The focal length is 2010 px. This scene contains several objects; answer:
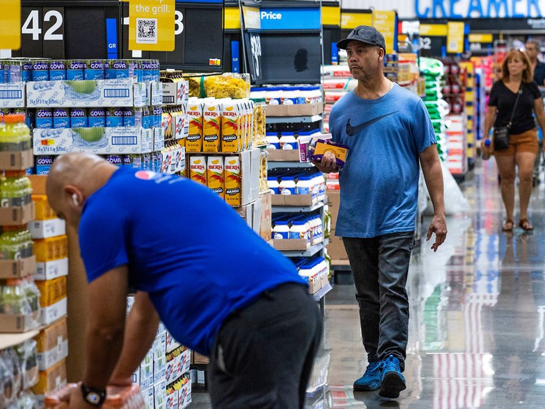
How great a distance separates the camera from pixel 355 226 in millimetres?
11191

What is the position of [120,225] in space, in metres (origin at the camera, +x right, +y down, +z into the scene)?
(-0.43, 0.06, 5.67)

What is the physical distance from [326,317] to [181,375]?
492 cm

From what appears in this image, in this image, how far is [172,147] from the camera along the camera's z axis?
10405 mm

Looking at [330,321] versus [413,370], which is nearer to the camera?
[413,370]

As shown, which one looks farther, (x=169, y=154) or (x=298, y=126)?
(x=298, y=126)

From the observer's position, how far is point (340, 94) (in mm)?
18369

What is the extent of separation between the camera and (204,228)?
580 centimetres

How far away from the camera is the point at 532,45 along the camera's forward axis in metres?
29.7

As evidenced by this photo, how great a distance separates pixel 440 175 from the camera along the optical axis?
11.3 metres

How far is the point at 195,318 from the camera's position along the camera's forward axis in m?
5.84

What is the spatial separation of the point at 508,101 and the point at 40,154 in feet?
44.3

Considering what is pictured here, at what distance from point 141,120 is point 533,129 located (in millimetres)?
13587

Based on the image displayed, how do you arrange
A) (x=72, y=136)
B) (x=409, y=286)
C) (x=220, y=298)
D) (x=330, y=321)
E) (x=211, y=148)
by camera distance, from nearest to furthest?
(x=220, y=298), (x=72, y=136), (x=211, y=148), (x=330, y=321), (x=409, y=286)

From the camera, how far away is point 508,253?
21253 mm

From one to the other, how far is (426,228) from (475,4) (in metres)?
31.8

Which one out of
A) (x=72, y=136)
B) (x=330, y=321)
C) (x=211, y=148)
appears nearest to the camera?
(x=72, y=136)

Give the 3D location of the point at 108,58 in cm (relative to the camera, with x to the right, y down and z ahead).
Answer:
(-96, -86, 1179)

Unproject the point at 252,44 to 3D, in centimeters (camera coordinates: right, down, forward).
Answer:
(-16, -129, 1622)

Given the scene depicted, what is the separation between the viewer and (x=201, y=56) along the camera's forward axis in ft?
42.8

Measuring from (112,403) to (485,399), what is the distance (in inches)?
215

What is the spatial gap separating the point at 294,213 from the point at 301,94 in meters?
0.90

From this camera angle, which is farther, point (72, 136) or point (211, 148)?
point (211, 148)
